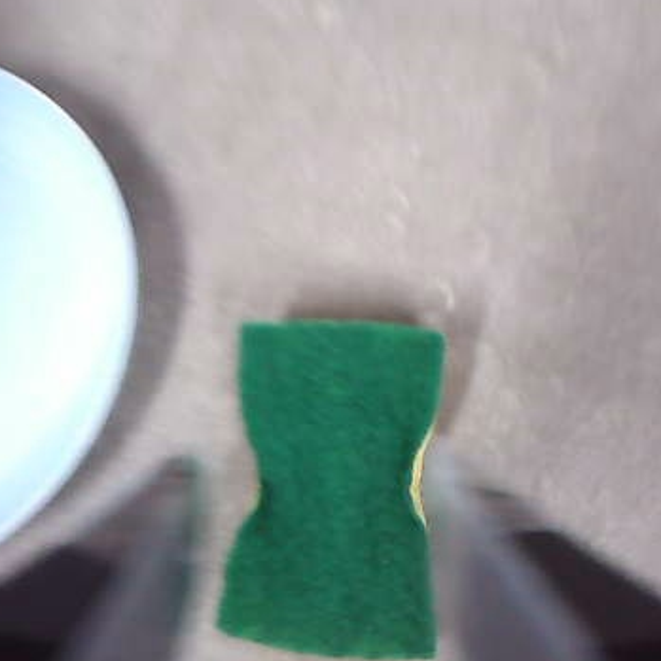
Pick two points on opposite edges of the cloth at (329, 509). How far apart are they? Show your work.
True span ≈ 9.9 cm
Edge pixels: (325, 653), (336, 320)
Span in the image = √((336 - 325)² + (653 - 320)²) = 333 px
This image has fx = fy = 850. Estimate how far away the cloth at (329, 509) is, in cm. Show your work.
Distance = focal length × true span / span in the image = 850 × 9.9 / 333 = 25.3 cm
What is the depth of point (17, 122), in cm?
32.3
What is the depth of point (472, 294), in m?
0.300
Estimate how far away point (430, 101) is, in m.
0.319
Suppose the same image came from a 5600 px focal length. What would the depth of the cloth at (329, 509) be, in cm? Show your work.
Distance = focal length × true span / span in the image = 5600 × 9.9 / 333 = 166.5 cm
